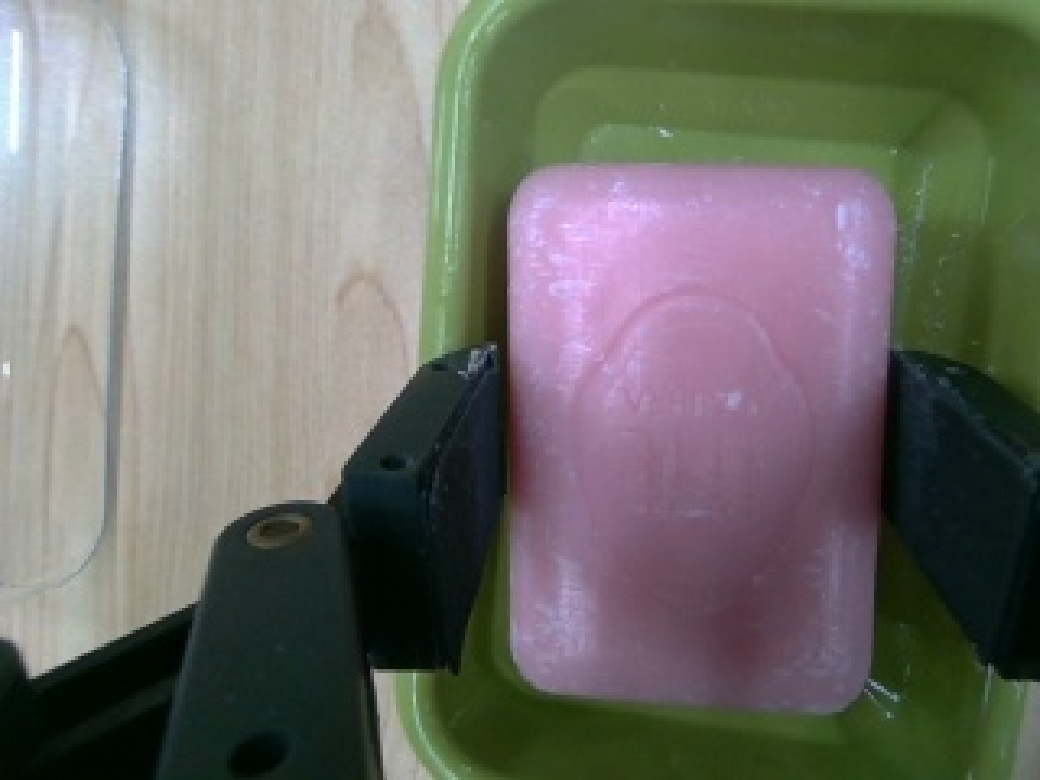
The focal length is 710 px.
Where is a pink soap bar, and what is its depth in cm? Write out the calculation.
Location: (703, 271)
Opposite edges: (702, 167), (702, 703)
Apparent size = 703 - 167 = 536 px
Real size ≈ 6.2 cm
Distance from the camera = focal length * real size / apparent size = 710 * 6.2 / 536 = 8.2 cm
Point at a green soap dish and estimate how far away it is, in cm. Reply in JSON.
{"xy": [957, 95], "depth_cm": 10.5}
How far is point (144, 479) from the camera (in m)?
0.151
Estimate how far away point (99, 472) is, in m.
0.151
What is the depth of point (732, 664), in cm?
8.3
